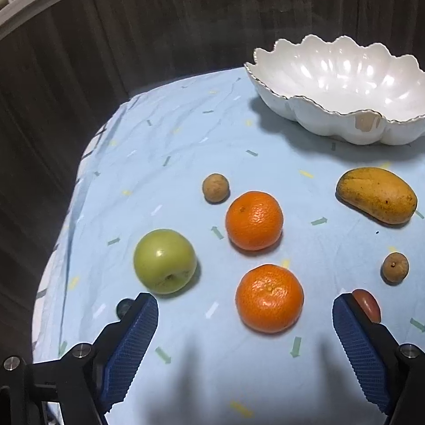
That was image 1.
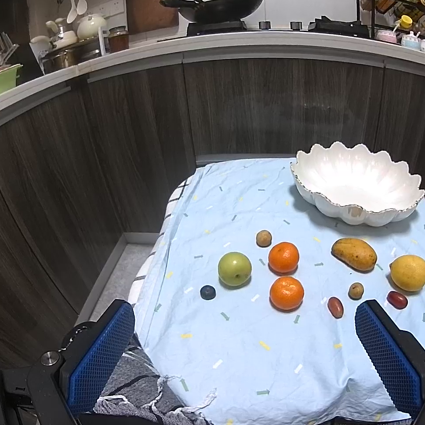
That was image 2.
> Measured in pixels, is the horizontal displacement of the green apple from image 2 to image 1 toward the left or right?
left
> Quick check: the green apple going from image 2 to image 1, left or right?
left
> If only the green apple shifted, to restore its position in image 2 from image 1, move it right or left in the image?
right
